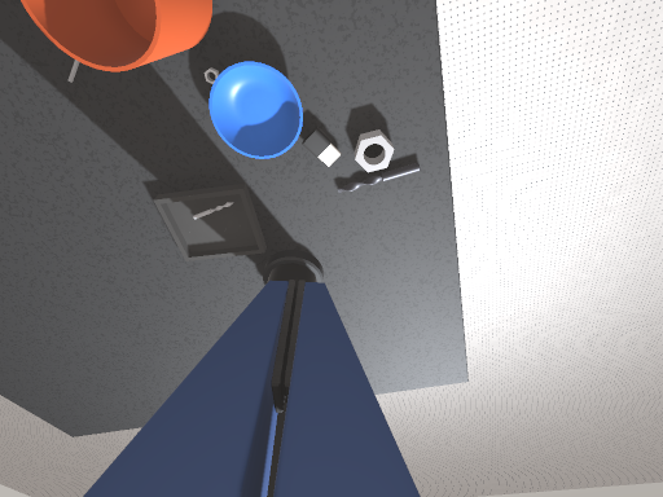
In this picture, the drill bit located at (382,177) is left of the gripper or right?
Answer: right
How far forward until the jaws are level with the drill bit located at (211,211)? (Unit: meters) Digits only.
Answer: 0.288
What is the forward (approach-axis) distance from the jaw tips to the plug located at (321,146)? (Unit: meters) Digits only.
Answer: 0.285
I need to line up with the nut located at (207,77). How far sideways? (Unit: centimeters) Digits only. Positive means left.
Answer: 12.3
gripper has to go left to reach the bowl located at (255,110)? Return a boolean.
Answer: True
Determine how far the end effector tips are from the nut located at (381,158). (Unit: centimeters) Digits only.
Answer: 30.4
